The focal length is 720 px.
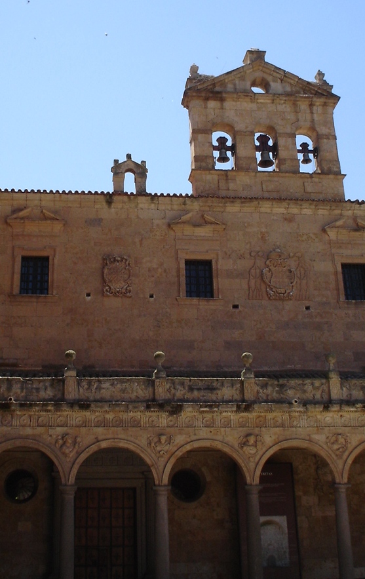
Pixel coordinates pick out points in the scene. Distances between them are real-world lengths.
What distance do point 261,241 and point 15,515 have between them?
34.1 feet

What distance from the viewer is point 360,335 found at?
70.5 ft

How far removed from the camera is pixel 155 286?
68.9 ft

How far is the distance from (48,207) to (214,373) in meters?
6.90

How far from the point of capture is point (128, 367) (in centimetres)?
2019

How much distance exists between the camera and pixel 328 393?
56.4 ft

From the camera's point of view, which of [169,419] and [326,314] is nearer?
[169,419]

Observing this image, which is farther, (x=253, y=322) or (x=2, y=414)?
(x=253, y=322)

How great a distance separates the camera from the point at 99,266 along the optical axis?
68.7ft

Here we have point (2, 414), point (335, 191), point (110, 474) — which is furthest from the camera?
point (335, 191)

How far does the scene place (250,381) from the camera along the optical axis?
55.8ft

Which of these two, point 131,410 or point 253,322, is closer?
point 131,410

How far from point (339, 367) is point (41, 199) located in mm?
10023

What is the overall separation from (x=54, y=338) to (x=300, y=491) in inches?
310

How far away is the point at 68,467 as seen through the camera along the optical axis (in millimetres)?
15820

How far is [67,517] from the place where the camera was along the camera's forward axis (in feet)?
51.2

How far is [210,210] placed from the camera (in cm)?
2192

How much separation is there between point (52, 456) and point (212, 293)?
7.58 meters

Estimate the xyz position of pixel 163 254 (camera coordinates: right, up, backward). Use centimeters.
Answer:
(-56, 105, -2136)

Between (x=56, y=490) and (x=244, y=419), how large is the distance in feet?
17.4

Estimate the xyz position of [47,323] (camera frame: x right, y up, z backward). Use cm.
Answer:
(-379, -96, -2027)

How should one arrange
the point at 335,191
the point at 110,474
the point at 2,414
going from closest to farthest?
the point at 2,414
the point at 110,474
the point at 335,191

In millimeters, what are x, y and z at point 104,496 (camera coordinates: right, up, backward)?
(-2039, -5415, -18875)
